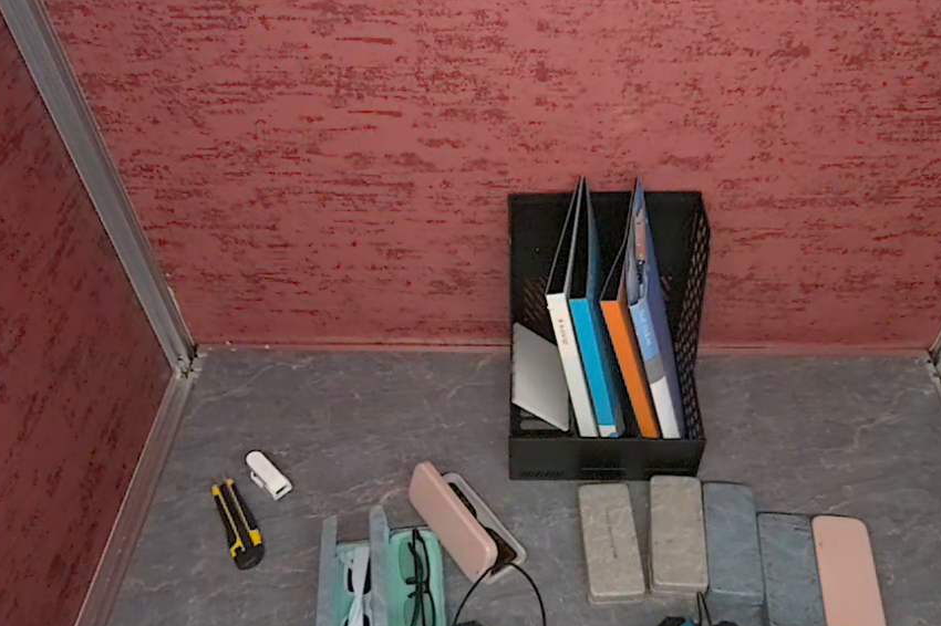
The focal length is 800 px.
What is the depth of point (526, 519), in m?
1.044
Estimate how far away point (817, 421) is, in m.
1.152
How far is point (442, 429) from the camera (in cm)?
114.0
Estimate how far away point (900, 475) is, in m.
1.097
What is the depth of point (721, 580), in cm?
95.7
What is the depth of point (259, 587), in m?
0.977
